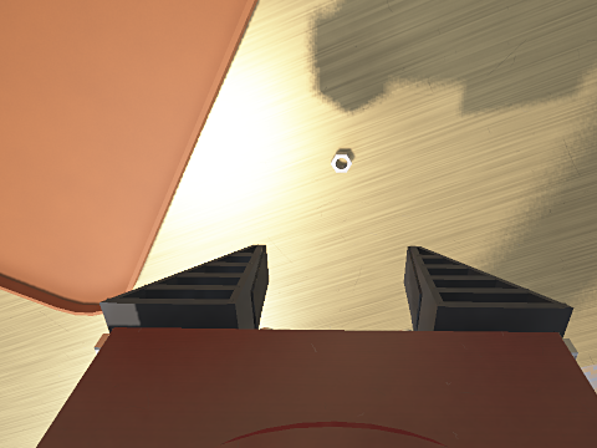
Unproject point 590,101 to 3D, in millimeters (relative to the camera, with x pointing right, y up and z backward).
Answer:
(143, 60, -199)

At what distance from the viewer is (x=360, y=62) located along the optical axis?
201mm

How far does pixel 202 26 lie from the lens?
0.20m

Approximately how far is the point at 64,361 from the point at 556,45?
370mm

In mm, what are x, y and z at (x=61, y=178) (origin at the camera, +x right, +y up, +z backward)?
(-127, 25, -245)

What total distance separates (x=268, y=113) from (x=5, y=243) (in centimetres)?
18.0

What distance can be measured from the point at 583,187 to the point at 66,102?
272mm

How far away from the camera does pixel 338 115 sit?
0.704 feet

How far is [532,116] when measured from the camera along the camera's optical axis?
0.673ft

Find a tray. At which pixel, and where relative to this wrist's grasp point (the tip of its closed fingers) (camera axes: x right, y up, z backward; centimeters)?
(70, 136), offset (-13.0, 5.9, -7.9)

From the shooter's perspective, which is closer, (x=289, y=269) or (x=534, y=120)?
(x=534, y=120)

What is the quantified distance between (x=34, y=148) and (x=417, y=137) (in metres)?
0.20

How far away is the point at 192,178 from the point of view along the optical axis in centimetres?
24.1

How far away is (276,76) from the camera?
0.21 metres

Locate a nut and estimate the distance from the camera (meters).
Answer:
(341,167), 0.227 meters

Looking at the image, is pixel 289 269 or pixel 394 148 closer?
pixel 394 148

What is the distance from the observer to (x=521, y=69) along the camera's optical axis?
195mm

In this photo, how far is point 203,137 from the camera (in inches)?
8.97
